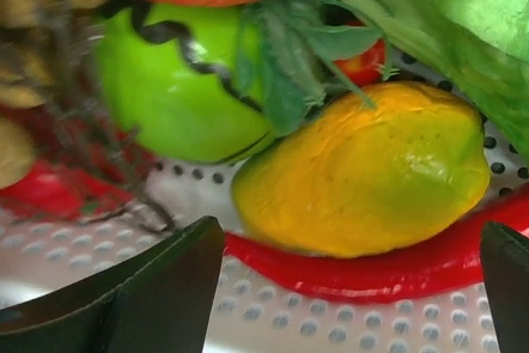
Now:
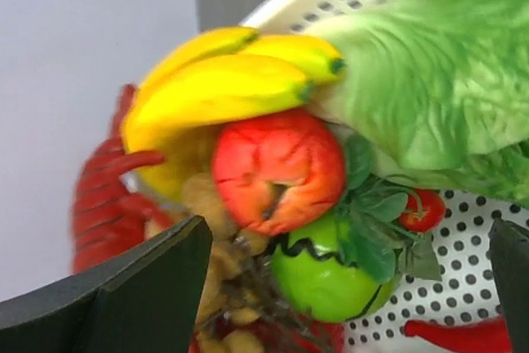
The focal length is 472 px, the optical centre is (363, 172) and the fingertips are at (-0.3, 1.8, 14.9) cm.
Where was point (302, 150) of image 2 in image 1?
out of view
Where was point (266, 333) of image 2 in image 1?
[41, 125]
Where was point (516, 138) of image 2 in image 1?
out of view
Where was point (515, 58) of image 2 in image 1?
out of view
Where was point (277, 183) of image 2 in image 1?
out of view
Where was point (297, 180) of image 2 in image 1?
out of view
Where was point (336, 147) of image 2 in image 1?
out of view
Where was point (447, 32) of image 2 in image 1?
out of view
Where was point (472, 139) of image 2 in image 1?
out of view
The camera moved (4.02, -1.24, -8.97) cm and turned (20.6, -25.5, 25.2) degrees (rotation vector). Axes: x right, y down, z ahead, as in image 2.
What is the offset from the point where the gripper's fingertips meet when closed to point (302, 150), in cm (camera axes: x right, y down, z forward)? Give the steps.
In image 1: out of view, so can't triangulate
Depth by eye ~ 21.9 cm
Right of the camera = (x - centre x) * depth / focal length = (302 - 363) * 21.9 / 472 = -2.8 cm
Down from the camera = (y - centre y) * depth / focal length = (150 - 172) * 21.9 / 472 = -1.0 cm
From the fingertips = (right, down, depth) - fingertips = (-2.8, -1.0, 21.9) - (-0.3, 1.8, 14.9) = (-2.5, -2.8, 7.0) cm
Would the fingertips close on that exact spot? no
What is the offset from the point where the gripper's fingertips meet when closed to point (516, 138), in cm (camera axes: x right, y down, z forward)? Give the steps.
In image 1: out of view, so can't triangulate
Depth by eye ~ 16.3 cm
Right of the camera = (x - centre x) * depth / focal length = (516 - 363) * 16.3 / 472 = 5.3 cm
Down from the camera = (y - centre y) * depth / focal length = (138 - 172) * 16.3 / 472 = -1.2 cm
From the fingertips = (right, down, depth) - fingertips = (5.3, -1.2, 16.3) - (-0.3, 1.8, 14.9) = (5.6, -3.0, 1.4) cm
Would the fingertips close on that exact spot? no
